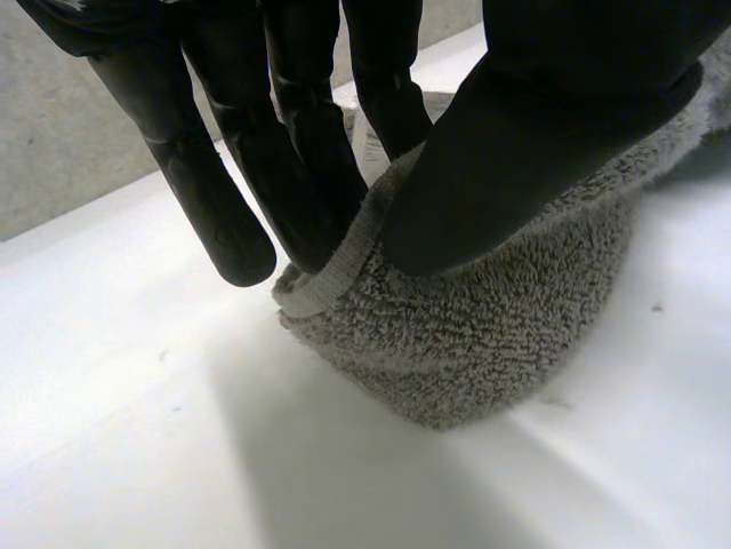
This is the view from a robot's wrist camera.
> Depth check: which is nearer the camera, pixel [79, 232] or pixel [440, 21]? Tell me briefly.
pixel [79, 232]
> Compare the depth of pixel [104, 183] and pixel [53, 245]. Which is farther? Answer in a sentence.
I'd go with pixel [104, 183].
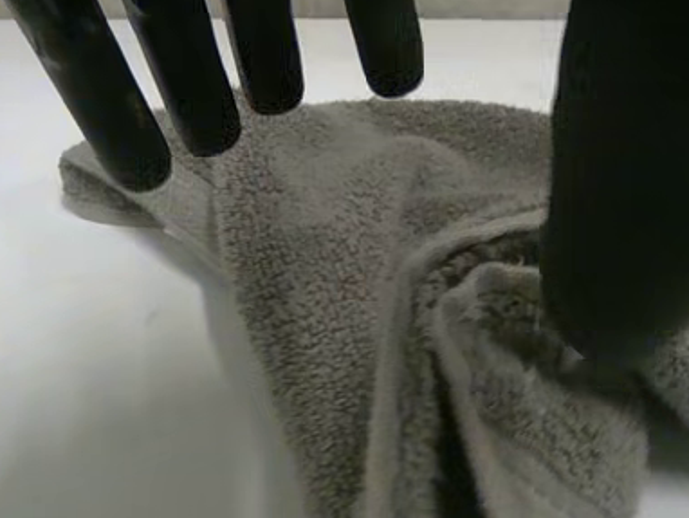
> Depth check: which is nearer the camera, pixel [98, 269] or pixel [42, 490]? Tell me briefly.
pixel [42, 490]
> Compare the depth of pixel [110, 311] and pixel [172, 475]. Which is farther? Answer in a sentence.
I'd go with pixel [110, 311].
